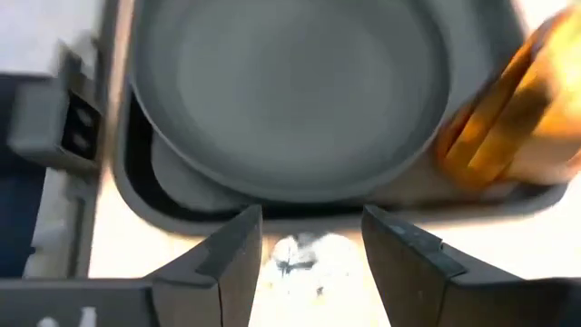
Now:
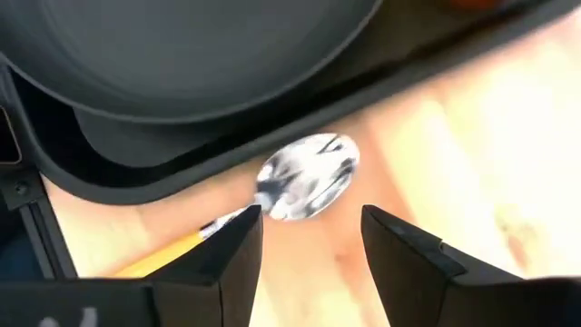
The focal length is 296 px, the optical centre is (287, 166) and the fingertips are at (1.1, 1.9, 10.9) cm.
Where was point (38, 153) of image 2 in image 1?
[119, 164]
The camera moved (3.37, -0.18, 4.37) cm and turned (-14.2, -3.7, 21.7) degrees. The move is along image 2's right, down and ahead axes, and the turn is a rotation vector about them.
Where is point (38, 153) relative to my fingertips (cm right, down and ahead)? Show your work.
Same point in image 1: (119, 164)
Lens distortion: small
With the camera's turn undone = (119, 164) rotated by (14.2, 3.7, -21.7) degrees = (139, 150)
Parallax in x = 139 − 38 = 101 px
Pixels from centre = 139 − 287 = -148 px
Depth = (focal length × move right − pixels from centre × move ahead) / parallax = (296 × 3.37 − (-148) × 4.37) / 101 = (997.52 − (-646.76)) / 101 = 1644.28 / 101 = 16.3 cm
Right of the camera ≈ -13.9 cm
Down from the camera ≈ -0.7 cm
From the fingertips = (right, down, depth) − fingertips = (-13.9, -0.7, 16.3) − (1.1, 1.9, 10.9) = (-15.0, -2.6, 5.4) cm
Between the fingers? no
